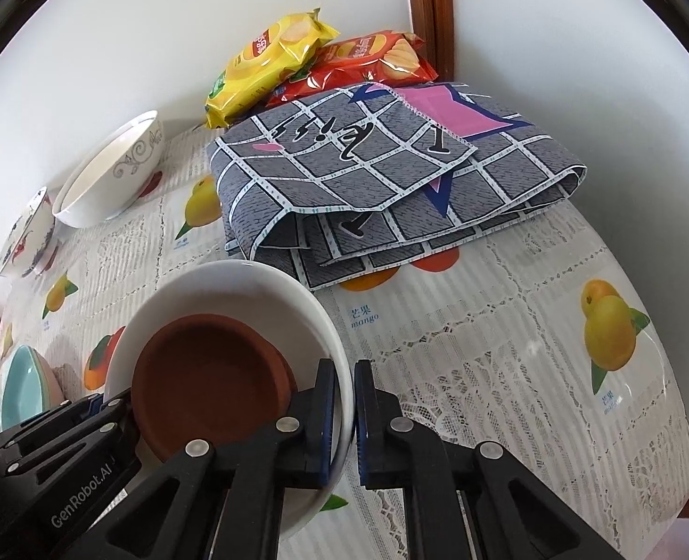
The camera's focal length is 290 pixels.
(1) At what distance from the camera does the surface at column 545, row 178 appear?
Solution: Depth: 15.1 centimetres.
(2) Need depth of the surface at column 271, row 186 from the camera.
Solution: About 14.8 centimetres.
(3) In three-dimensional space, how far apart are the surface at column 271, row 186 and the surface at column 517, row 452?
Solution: Approximately 19.5 centimetres.
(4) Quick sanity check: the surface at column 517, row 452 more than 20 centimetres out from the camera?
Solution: no
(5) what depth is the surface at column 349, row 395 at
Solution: Approximately 8.8 centimetres.
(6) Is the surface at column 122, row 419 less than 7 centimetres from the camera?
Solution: no
